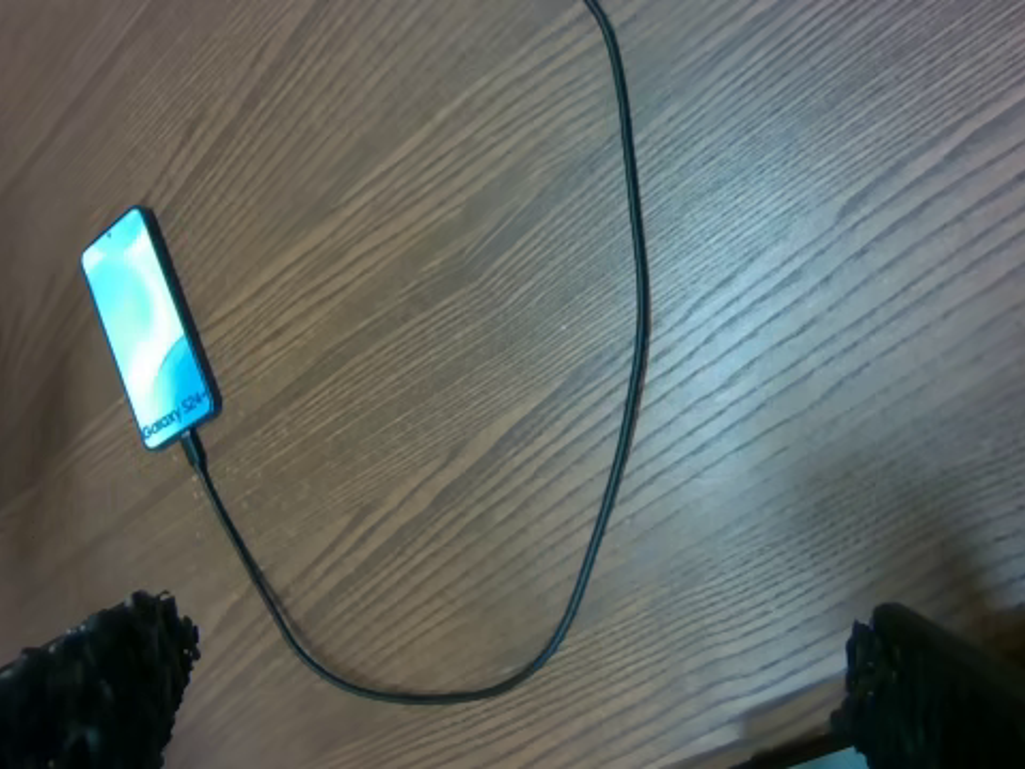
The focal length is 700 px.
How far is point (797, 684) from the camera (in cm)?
31.7
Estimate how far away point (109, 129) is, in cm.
49.4
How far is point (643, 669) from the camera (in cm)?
34.6
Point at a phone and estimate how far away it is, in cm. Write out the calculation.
Pixel: (129, 268)
Endpoints: (112, 224), (185, 432)
Apparent size = √((185 - 112)² + (432 - 224)²) = 220 px
Physical size ≈ 15.7 cm
Depth = focal length × physical size / apparent size = 700 × 15.7 / 220 = 50.0 cm
